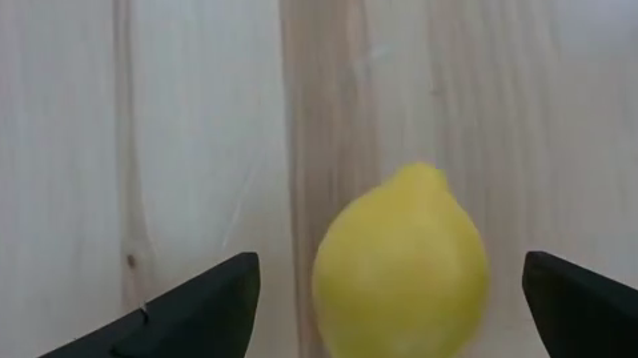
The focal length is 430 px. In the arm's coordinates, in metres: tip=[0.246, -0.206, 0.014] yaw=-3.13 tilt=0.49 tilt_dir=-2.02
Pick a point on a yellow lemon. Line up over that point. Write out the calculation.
Yellow lemon: pixel (401, 266)
Spot straight below the gripper: (396, 274)
Error right in the image ≈ -0.002 m
Error up in the image ≈ 0.003 m
Image right, in the arm's axes = (cos(yaw), sin(yaw)) = (cos(-3.13), sin(-3.13)) = (-1.000, -0.012)
Image up, in the arm's axes = (-sin(yaw), cos(yaw)) = (0.012, -1.000)
Move = error right · image right + error up · image up = -0.002 · (-1.000, -0.012) + 0.003 · (0.012, -1.000) = (0.002, -0.003) m
Target = tip + move = (0.246, -0.206) + (0.002, -0.003) = (0.248, -0.209) m
Length of the move = √(0.002² + (-0.003)²) = 0.004 m
Already lined up (within 0.02 m)? 0.004 < 0.02, so yes
